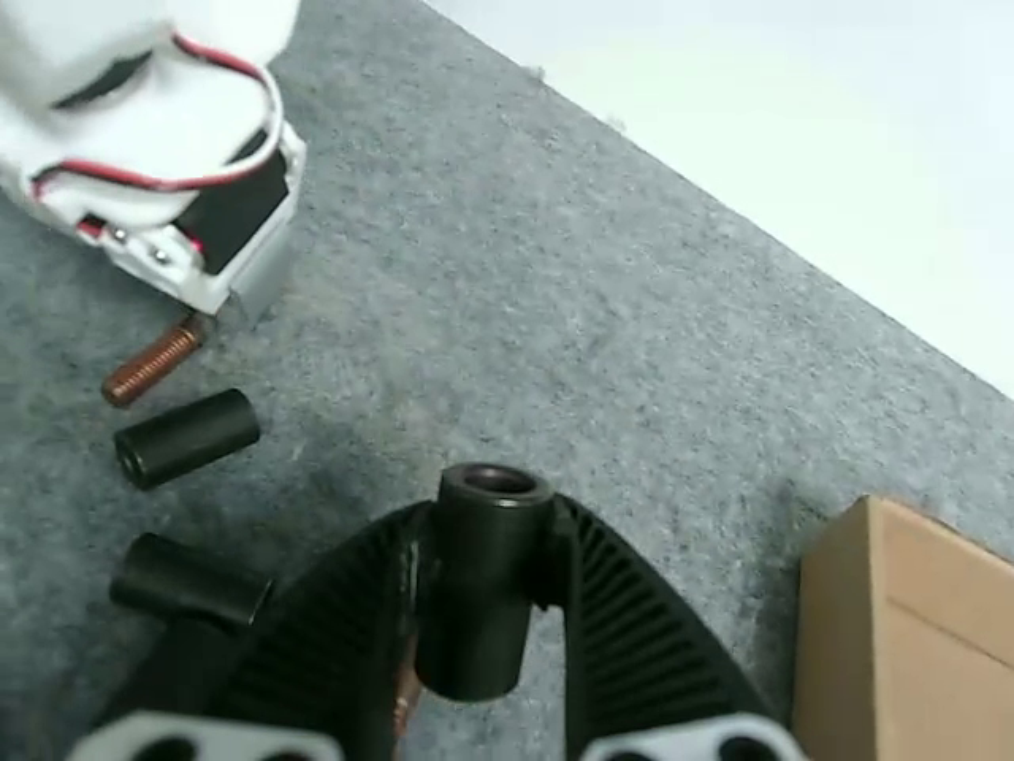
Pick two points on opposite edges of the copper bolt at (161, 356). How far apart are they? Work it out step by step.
Physical size ≈ 3.3 cm
Edge pixels: (106, 399), (200, 326)
Size in pixels = sqrt((200 - 106)^2 + (399 - 326)^2) = 119 px
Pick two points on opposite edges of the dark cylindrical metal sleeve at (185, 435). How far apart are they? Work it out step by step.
Physical size ≈ 1.7 cm
Edge pixels: (175, 409), (199, 467)
Size in pixels = sqrt((199 - 175)^2 + (467 - 409)^2) = 63 px
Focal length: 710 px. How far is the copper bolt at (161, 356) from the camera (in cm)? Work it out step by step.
Distance from the camera = focal length * physical size / size in pixels = 710 * 3.3 / 119 = 19.7 cm
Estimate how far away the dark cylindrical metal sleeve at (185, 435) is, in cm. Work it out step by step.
Distance from the camera = focal length * physical size / size in pixels = 710 * 1.7 / 63 = 19.2 cm
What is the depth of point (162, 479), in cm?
18.5
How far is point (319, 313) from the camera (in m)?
0.25
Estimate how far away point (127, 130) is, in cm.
14.6
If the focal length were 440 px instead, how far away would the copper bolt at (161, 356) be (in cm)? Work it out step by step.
Distance from the camera = focal length * physical size / size in pixels = 440 * 3.3 / 119 = 12.2 cm
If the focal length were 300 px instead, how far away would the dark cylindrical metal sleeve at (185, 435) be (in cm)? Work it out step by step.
Distance from the camera = focal length * physical size / size in pixels = 300 * 1.7 / 63 = 8.1 cm
